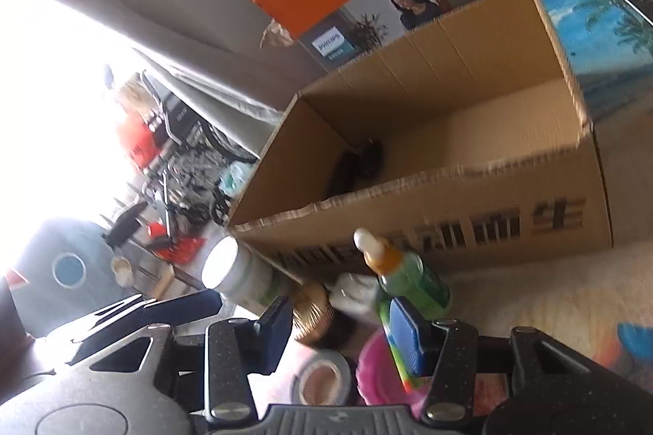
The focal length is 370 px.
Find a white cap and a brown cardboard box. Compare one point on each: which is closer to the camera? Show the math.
White cap: at (364, 241), depth: about 23.4 cm
Brown cardboard box: at (473, 104), depth: about 38.7 cm
Compare the depths: 23.4 < 38.7
Answer: white cap
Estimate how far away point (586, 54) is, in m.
0.309
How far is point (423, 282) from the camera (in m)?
0.247
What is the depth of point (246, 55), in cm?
138.5
